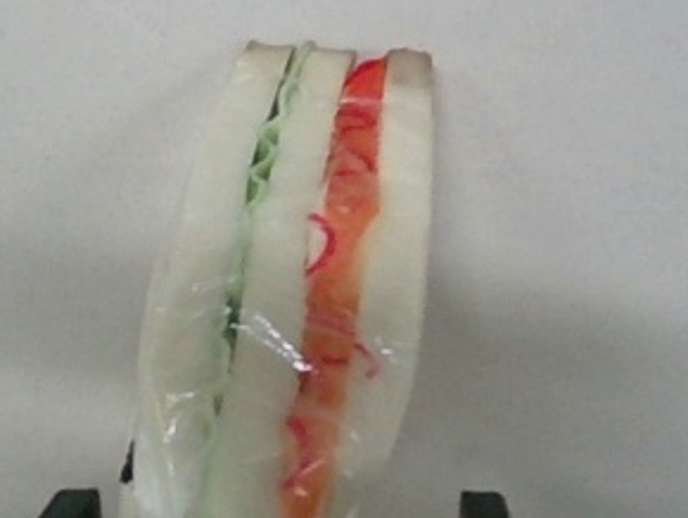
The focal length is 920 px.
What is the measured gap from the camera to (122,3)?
22.2 centimetres

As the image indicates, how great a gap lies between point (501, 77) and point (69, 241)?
4.55 inches

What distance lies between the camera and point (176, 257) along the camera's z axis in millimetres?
181

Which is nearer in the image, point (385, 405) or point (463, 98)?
point (385, 405)

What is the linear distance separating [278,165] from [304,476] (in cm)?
7.1

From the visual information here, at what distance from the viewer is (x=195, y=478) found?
151 mm

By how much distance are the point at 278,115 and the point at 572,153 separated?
77 millimetres

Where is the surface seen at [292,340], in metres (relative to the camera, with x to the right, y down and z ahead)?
(-0.009, 0.015, 0.168)

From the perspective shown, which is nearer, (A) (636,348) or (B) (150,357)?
(B) (150,357)

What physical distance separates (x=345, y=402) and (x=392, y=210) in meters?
0.046

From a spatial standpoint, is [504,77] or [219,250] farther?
[504,77]

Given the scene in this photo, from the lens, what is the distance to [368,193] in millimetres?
192

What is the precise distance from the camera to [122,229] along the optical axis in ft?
0.757

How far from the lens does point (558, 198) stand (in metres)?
0.234

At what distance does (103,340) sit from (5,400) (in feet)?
0.096

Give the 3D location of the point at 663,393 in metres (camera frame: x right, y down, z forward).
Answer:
(0.085, 0.035, 0.244)

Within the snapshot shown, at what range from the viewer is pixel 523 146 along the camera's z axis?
0.761ft

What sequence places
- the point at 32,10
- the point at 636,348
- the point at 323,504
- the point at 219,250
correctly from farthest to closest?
the point at 636,348, the point at 32,10, the point at 219,250, the point at 323,504

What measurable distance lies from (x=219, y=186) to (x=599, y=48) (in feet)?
0.341

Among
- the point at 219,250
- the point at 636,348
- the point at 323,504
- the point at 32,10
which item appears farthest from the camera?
the point at 636,348

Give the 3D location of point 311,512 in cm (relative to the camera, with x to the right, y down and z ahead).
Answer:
(-0.5, 4.1, 15.1)

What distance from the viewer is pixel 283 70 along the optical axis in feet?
0.722

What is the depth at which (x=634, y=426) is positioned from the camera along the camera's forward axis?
24.5 cm
